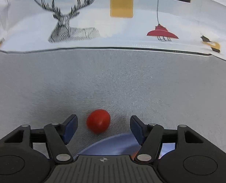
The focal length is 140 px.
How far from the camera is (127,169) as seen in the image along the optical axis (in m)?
0.051

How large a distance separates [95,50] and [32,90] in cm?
14.3

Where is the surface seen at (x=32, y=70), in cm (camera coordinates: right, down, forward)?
(-15.7, -3.9, 23.4)

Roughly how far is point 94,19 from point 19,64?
0.216 meters

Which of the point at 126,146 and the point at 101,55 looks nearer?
the point at 126,146

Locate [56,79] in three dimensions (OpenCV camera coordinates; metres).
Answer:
(-0.099, -0.020, 0.225)

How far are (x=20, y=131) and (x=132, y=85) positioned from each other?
0.581ft

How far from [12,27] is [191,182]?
51.9cm

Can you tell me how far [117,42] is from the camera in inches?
10.79

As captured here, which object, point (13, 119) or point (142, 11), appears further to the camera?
point (142, 11)

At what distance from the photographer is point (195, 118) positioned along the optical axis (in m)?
0.187

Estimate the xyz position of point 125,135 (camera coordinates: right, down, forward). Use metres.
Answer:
(0.015, 0.051, 0.155)

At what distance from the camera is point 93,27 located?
30.2 cm

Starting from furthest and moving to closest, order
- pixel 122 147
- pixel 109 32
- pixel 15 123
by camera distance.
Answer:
pixel 109 32 → pixel 15 123 → pixel 122 147

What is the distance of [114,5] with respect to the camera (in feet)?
1.013

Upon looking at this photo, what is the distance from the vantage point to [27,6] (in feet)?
0.939

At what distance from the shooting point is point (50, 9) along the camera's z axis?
0.312 m

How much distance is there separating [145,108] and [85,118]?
8.8 cm

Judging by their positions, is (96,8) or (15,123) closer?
(15,123)

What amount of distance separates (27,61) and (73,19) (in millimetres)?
164

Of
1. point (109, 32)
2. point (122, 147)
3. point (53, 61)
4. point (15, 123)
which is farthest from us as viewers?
point (109, 32)

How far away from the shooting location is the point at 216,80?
22.4 cm

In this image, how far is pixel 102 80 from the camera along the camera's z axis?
0.734 ft
